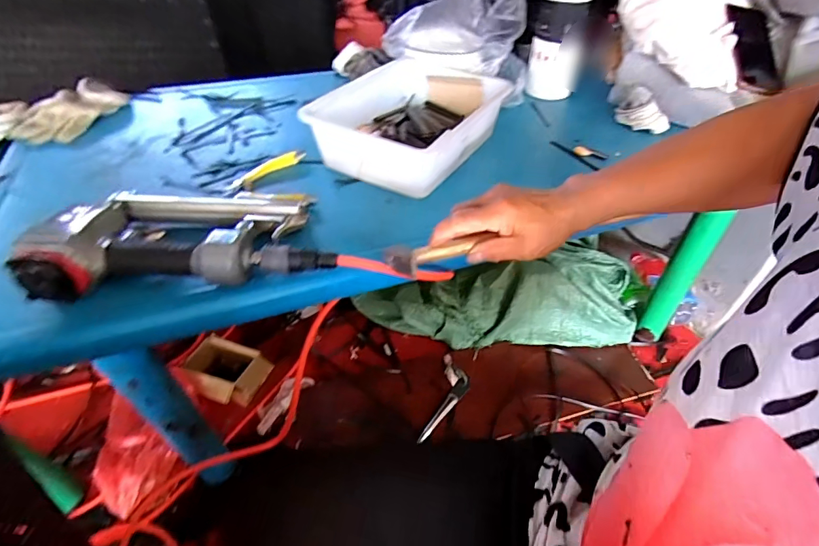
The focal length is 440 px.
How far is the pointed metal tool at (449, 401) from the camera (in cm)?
88.5
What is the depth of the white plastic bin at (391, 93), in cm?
64.0
